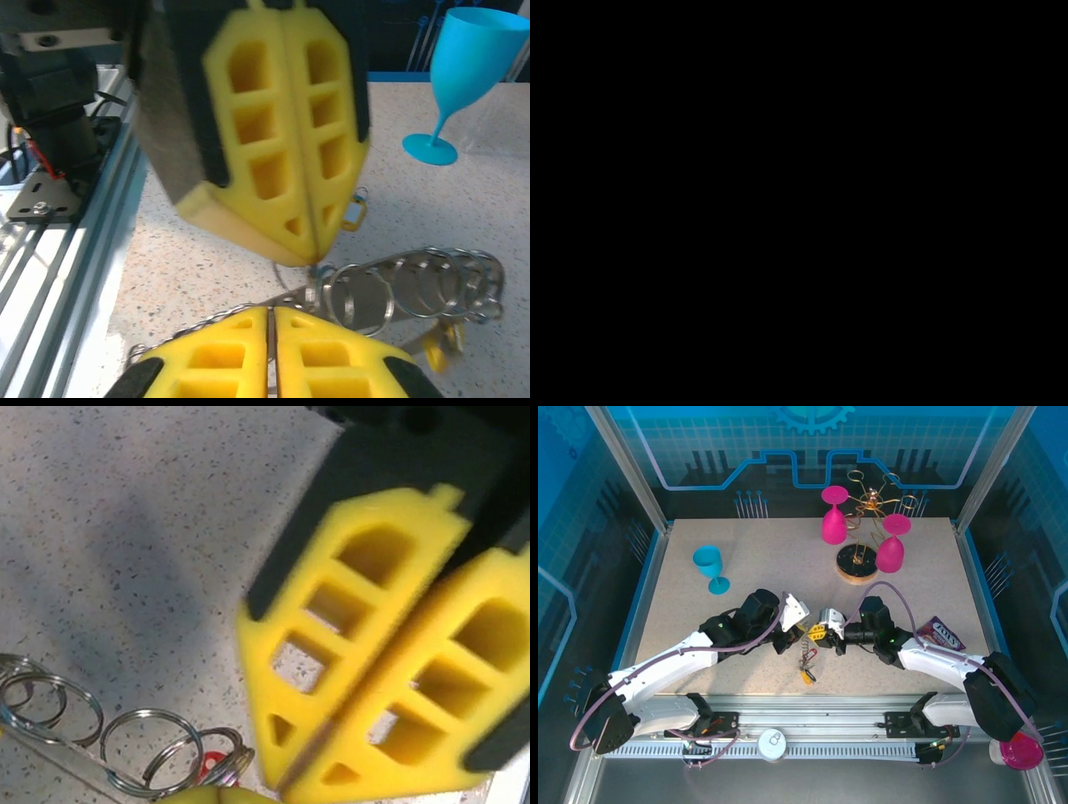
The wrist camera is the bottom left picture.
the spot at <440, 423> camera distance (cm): 8.8
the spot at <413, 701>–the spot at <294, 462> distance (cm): 27.7
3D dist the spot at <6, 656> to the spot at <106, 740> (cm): 7.3
